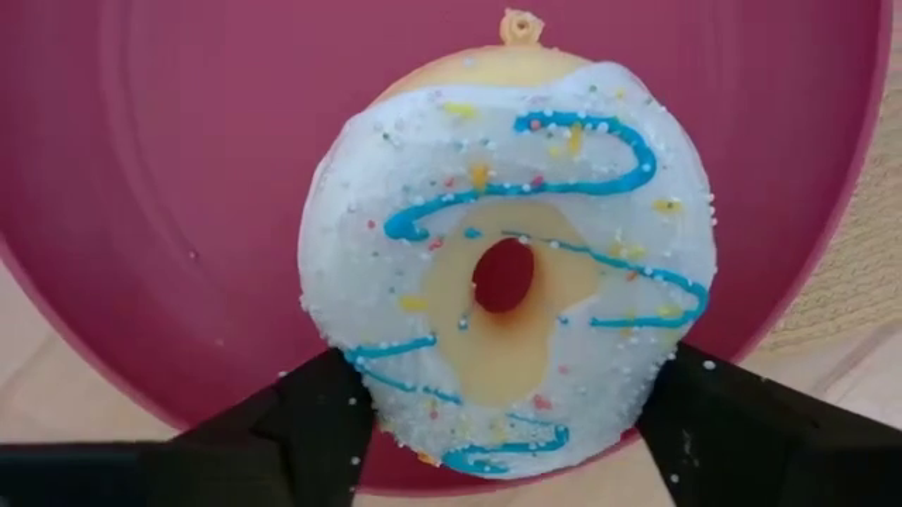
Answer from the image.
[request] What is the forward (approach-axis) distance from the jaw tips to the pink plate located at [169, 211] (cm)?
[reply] That'd be 2.0 centimeters.
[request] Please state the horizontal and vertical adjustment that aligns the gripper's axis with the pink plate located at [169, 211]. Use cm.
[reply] Go 8.6 centimeters left and 2.6 centimeters up.
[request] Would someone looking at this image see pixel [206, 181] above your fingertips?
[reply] Yes.
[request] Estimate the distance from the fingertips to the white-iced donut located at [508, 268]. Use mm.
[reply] About 17 millimeters straight-line.
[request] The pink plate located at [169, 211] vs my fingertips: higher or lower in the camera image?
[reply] The pink plate located at [169, 211] is higher in the camera image.
